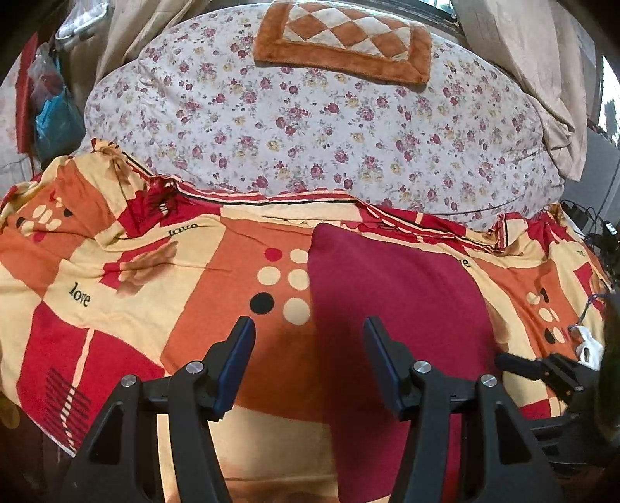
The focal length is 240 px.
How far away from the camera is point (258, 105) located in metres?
0.424

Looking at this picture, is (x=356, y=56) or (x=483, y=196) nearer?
(x=356, y=56)

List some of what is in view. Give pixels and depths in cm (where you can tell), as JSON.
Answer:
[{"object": "maroon garment", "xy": [399, 302]}, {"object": "floral quilt", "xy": [310, 128], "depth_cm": 42.8}, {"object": "bed", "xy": [116, 271], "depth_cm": 27.0}]

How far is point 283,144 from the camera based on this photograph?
437 millimetres

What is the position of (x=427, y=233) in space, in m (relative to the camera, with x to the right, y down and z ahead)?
(0.245, -0.054, 0.454)

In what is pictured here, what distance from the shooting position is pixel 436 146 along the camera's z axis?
0.455 m

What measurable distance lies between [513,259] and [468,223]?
15.0 centimetres

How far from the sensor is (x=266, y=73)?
1.297 ft

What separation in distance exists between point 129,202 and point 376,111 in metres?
0.542

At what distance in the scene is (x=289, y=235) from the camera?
0.392 meters

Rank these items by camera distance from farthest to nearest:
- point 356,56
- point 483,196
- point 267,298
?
point 483,196 > point 356,56 > point 267,298

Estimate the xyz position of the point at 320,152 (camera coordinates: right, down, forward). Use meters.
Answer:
(0.020, -0.212, 0.441)

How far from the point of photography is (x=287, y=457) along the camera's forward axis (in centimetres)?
14.5

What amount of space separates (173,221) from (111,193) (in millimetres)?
156

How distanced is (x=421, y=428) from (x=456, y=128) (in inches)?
24.83

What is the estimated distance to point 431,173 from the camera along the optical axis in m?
0.458

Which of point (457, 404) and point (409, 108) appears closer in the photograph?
point (457, 404)

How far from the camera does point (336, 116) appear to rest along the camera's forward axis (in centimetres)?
42.7
